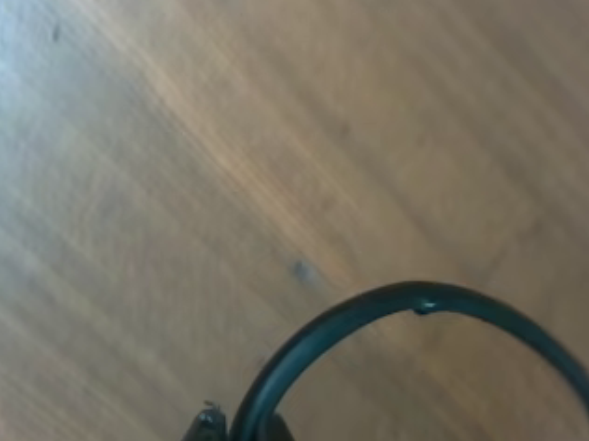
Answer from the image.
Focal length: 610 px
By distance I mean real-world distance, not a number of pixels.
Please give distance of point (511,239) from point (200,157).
15.0 centimeters
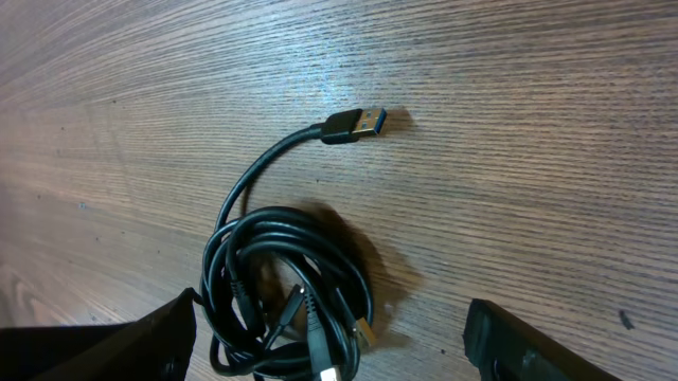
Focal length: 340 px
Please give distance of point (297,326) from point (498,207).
14.5 centimeters
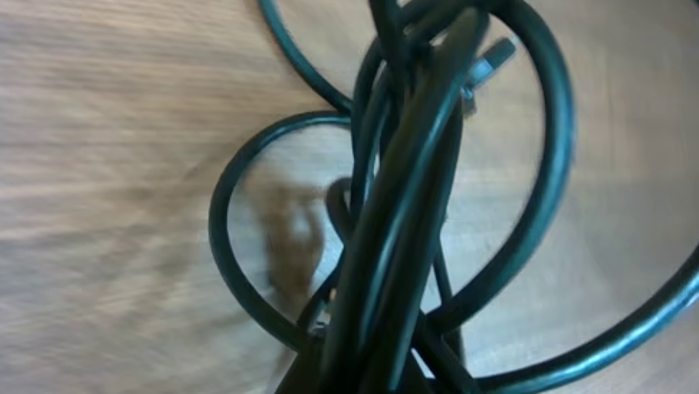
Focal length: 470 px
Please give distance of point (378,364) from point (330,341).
0.9 centimeters
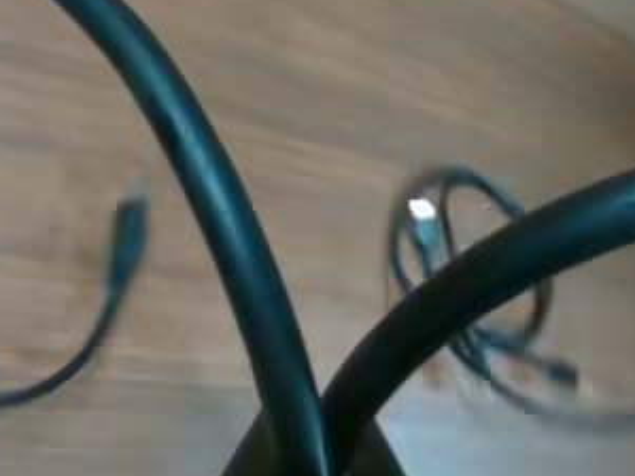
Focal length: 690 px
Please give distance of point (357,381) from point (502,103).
52.3 centimeters
